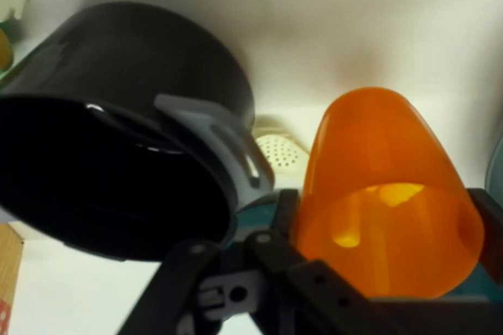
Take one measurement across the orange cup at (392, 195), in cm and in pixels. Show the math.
Physical size ≈ 6.2 cm
Endpoints: (305, 177), (476, 214)
Apparent size = √((476 - 305)² + (214 - 177)²) = 175 px
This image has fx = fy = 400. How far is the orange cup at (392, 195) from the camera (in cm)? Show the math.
Depth = focal length × physical size / apparent size = 400 × 6.2 / 175 = 14.2 cm
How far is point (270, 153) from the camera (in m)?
0.262
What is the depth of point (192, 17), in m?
0.204
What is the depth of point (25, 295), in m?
0.426
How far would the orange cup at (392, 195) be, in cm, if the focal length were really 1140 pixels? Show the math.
Depth = focal length × physical size / apparent size = 1140 × 6.2 / 175 = 40.4 cm
